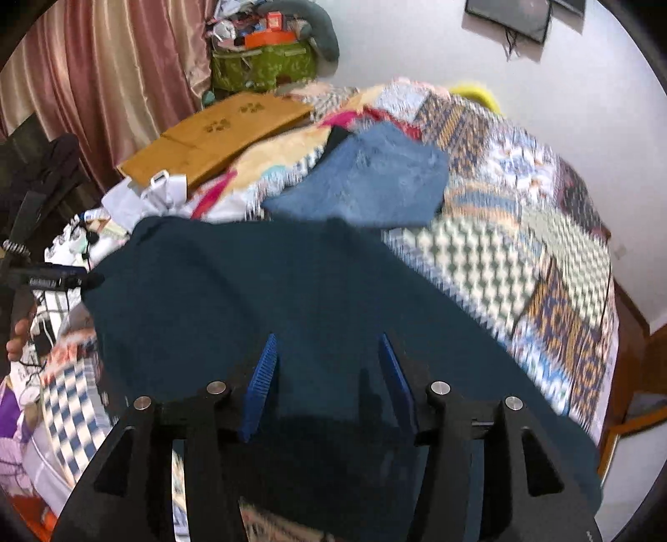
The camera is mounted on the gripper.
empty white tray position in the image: No empty white tray in view
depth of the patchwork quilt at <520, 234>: 276 mm
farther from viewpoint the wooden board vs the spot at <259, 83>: The spot at <259, 83>
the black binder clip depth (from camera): Not in this picture
